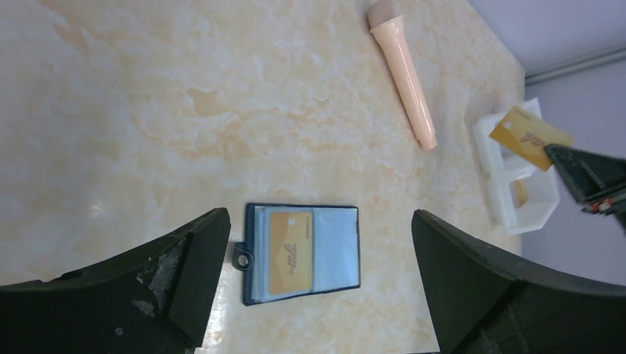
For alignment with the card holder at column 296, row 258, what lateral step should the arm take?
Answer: 2.4 cm to the left.
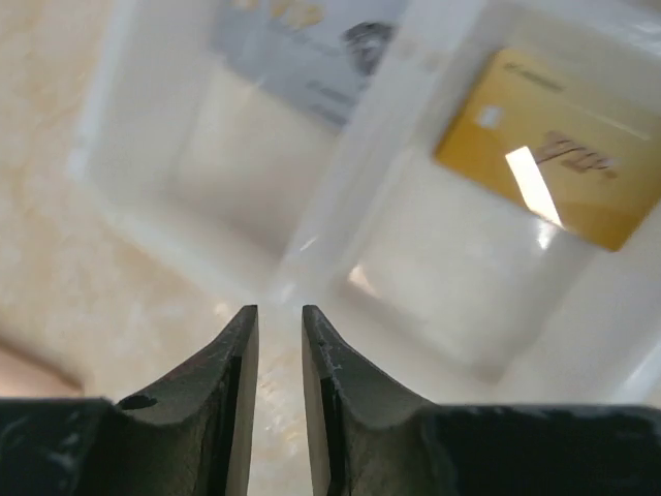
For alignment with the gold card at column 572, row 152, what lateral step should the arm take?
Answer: 12.4 cm to the right.
